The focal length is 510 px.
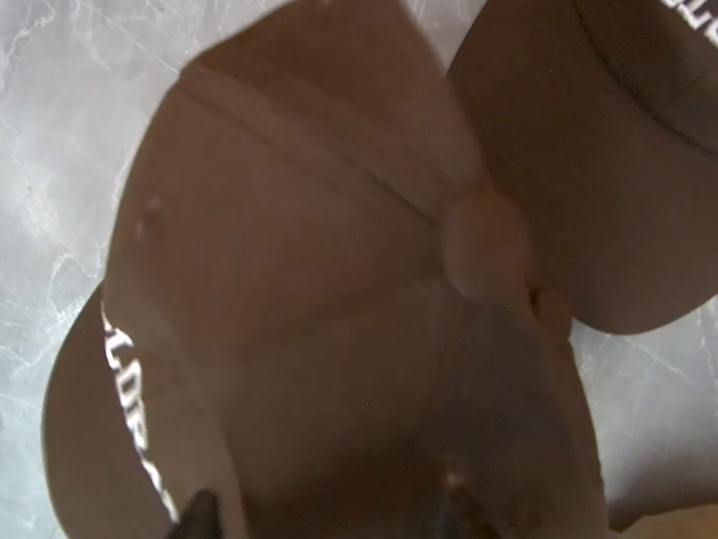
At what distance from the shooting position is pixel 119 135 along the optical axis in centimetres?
25.1

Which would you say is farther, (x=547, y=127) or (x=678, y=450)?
(x=678, y=450)

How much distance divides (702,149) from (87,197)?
27.9 cm

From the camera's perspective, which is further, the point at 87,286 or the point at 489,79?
the point at 87,286

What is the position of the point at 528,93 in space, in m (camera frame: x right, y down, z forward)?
(0.072, -0.071, 0.216)

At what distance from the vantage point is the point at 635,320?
0.226 metres

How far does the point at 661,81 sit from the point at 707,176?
4.4 cm

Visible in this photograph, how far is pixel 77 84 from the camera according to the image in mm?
251

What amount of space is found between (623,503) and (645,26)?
192mm

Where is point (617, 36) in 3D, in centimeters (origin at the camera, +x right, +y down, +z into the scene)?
(9.9, -8.4, 19.4)

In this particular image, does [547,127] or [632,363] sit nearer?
[547,127]

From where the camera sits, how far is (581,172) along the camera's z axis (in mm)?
211

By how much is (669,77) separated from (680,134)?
0.94 inches

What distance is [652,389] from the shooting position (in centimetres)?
24.2

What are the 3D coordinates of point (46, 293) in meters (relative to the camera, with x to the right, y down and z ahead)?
(-0.163, 0.011, 0.258)

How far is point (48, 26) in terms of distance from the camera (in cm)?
25.1

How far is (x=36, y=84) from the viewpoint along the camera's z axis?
0.829 ft

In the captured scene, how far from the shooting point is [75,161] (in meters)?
0.253

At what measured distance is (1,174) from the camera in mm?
256

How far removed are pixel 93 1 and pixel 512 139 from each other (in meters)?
0.221

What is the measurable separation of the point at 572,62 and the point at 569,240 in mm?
69
